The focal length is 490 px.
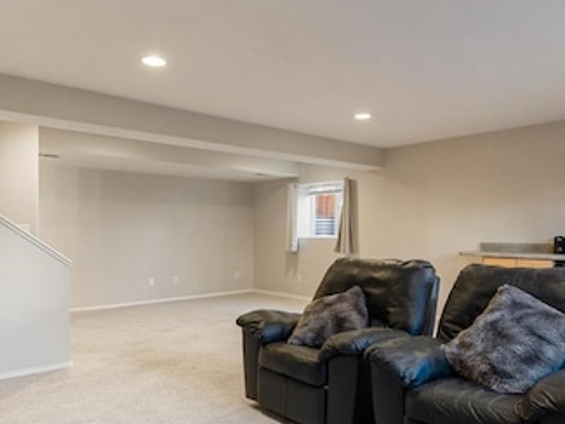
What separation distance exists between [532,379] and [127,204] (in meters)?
6.68

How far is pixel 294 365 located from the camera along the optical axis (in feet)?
9.36

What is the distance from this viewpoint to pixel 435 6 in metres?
2.51

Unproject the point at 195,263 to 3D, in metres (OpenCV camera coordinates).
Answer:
(-1.43, 0.88, 8.42)

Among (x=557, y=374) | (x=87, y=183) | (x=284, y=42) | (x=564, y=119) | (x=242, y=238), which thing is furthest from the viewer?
(x=242, y=238)

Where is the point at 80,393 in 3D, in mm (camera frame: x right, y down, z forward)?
(-1427, 1305, 3591)

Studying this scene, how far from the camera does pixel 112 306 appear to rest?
7.43 metres

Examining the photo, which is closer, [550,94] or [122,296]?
[550,94]

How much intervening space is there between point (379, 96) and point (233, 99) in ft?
4.12

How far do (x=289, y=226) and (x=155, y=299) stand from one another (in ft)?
7.98

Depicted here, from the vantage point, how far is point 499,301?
238cm

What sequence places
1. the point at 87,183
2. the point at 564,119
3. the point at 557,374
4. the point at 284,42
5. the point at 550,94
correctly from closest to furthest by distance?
the point at 557,374
the point at 284,42
the point at 550,94
the point at 564,119
the point at 87,183

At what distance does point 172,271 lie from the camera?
816cm

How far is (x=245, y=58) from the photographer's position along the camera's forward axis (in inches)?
132

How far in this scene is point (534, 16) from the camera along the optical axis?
2.58m

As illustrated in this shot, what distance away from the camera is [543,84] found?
3.72 m

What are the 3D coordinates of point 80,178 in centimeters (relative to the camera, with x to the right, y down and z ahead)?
(-282, -46, 730)

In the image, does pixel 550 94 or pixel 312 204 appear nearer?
pixel 550 94

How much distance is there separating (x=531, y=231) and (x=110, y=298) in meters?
5.83

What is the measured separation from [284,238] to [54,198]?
351 centimetres

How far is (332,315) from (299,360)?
1.21ft

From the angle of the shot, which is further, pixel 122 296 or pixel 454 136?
pixel 122 296

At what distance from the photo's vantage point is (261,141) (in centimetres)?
537
